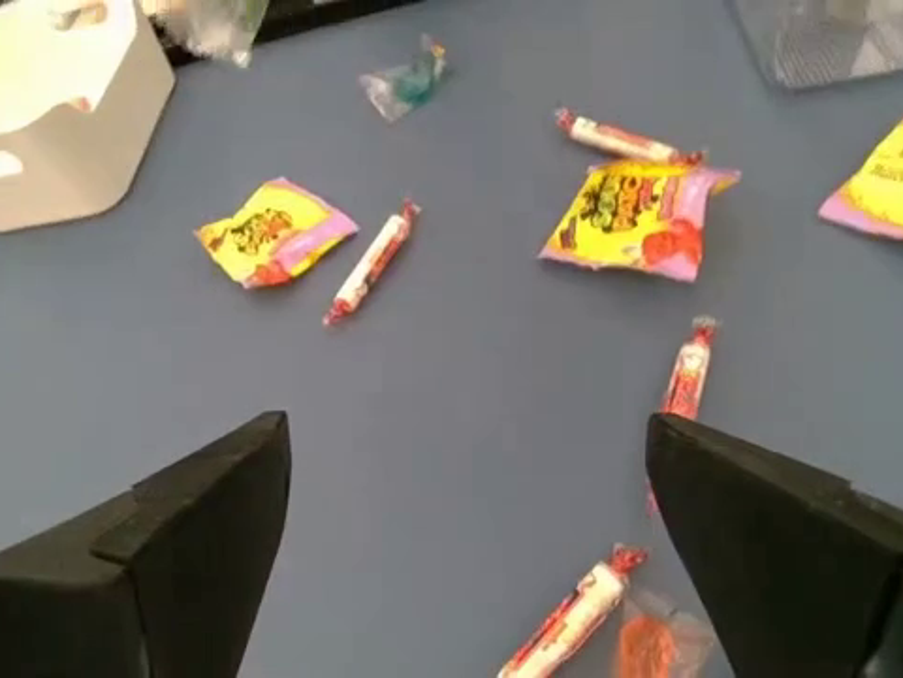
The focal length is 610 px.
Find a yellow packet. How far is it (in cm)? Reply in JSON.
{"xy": [264, 243], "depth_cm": 36.0}
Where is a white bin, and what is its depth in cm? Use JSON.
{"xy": [21, 134], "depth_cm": 37.9}
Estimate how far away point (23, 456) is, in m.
0.328
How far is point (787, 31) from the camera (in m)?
0.362
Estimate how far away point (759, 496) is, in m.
0.077
